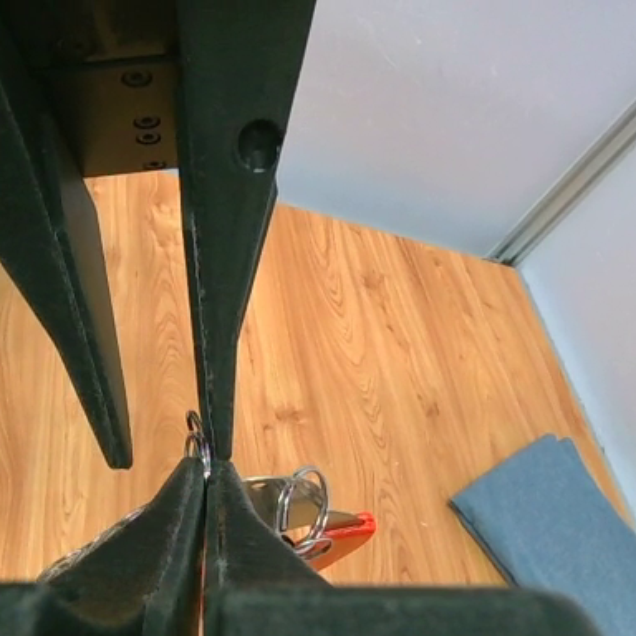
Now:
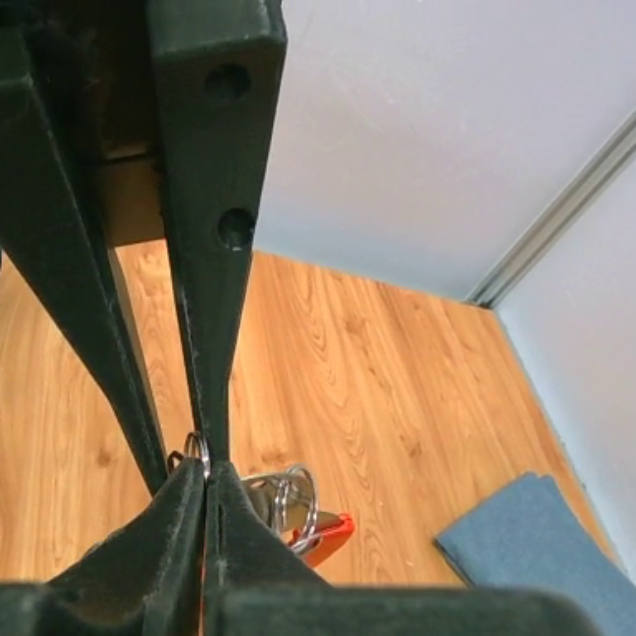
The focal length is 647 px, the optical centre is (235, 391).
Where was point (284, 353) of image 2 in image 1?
[299, 308]
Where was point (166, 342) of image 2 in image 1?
[179, 295]
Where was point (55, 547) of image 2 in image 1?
[65, 501]
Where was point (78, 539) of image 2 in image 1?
[89, 493]
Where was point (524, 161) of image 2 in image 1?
[556, 109]
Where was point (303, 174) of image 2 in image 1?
[324, 121]
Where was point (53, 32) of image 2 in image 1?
moved
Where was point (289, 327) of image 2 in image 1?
[305, 281]
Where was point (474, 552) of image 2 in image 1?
[490, 514]
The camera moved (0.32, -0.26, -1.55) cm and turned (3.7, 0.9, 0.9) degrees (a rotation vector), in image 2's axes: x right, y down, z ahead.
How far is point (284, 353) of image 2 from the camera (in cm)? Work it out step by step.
Match in image 1: (299, 308)
Lens distortion: small
Without the rotation = (299, 308) rotated by (-3.7, -0.9, -0.9) degrees = (287, 349)
Parallax in y = 349 - 353 = -4 px, too small to triangulate
Depth: about 73.1 cm
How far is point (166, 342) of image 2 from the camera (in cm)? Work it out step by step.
Match in image 1: (179, 295)
Lens distortion: small
Without the rotation = (179, 295) rotated by (-3.7, -0.9, -0.9) degrees = (168, 338)
Parallax in y = 338 - 342 = -4 px, too small to triangulate
Depth: about 67.0 cm
